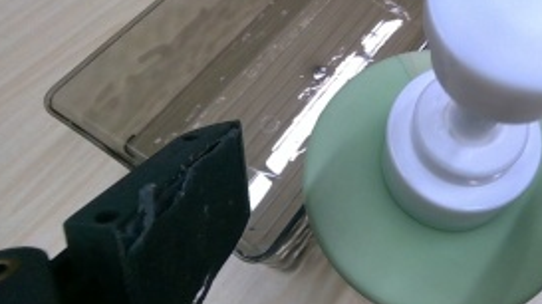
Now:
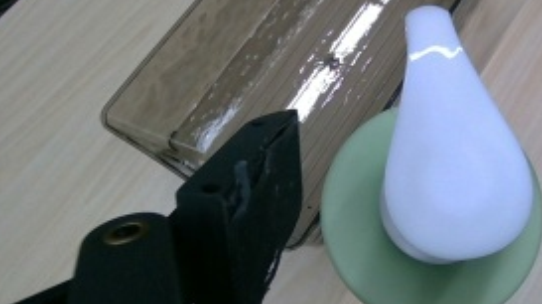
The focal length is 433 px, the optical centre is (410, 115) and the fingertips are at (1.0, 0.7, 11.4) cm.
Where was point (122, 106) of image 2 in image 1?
[73, 93]
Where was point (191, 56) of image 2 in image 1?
[163, 49]
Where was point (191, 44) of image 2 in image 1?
[165, 36]
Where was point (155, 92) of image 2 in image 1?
[117, 84]
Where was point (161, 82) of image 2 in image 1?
[125, 73]
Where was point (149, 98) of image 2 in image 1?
[109, 90]
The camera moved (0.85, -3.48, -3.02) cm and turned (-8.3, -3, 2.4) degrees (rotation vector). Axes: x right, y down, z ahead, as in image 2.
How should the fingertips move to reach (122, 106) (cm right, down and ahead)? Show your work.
Same point in image 1: (73, 93)
Lens distortion: small
Corrected for the turn = (73, 93) rotated by (8.3, 3, -2.4) degrees = (101, 45)
Disparity in y = 45 − 106 = -61 px
Pixels from centre = 45 − 115 = -70 px
Depth = (focal length × move down − pixels from centre × move ahead) ÷ disparity = (433 × (-3.48) − (-70) × (-3.02)) ÷ (-61) = (-1506.84 − 211.4) ÷ (-61) = -1718.24 ÷ (-61) = 28.2 cm
Right of the camera ≈ -19.0 cm
Down from the camera ≈ -0.6 cm
From the fingertips = (right, down, depth) − fingertips = (-19.0, -0.6, 28.2) − (1.0, 0.7, 11.4) = (-20.0, -1.3, 16.8) cm
Between the fingers? no
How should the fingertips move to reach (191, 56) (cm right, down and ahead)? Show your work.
Same point in image 1: (163, 49)
Lens distortion: small
Corrected for the turn = (163, 49) rotated by (8.3, 3, -2.4) degrees = (181, -4)
Disparity in y = -4 − 56 = -60 px
Pixels from centre = -4 − 115 = -119 px
Depth = (focal length × move down − pixels from centre × move ahead) ÷ disparity = (433 × (-3.48) − (-119) × (-3.02)) ÷ (-60) = (-1506.84 − 359.38) ÷ (-60) = -1866.22 ÷ (-60) = 31.1 cm
Right of the camera = (x − centre x) × depth ÷ focal length = (191 − 410) × 31.1 ÷ 433 = -15.7 cm
Down from the camera = (y − centre y) × depth ÷ focal length = (56 − 115) × 31.1 ÷ 433 = -4.2 cm
From the fingertips = (right, down, depth) − fingertips = (-15.7, -4.2, 31.1) − (1.0, 0.7, 11.4) = (-16.7, -4.9, 19.7) cm
Between the fingers? no
